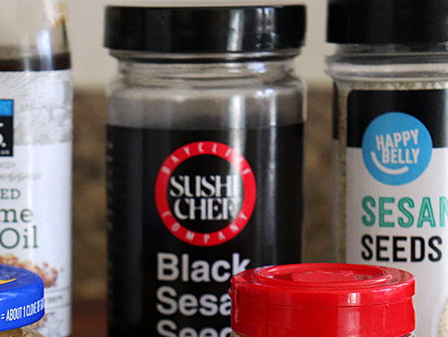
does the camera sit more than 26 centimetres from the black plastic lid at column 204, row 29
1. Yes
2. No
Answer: 1
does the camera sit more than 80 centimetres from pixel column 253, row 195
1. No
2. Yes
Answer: 1
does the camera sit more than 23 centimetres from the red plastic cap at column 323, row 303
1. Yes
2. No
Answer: 1
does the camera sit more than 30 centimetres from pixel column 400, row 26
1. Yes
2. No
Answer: 1
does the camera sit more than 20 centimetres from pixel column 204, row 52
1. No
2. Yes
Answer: 2
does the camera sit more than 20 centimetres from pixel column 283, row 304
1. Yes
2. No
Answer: 1
